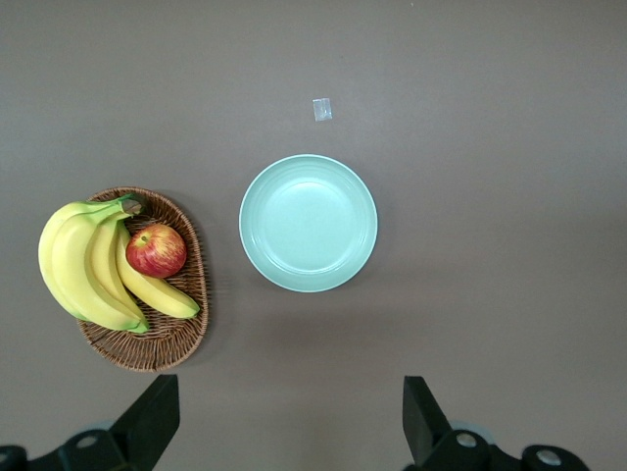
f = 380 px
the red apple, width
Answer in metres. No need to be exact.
0.08 metres.

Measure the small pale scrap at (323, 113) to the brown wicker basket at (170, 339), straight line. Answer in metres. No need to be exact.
0.41 metres.

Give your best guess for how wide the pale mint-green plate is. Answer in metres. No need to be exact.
0.20 metres.

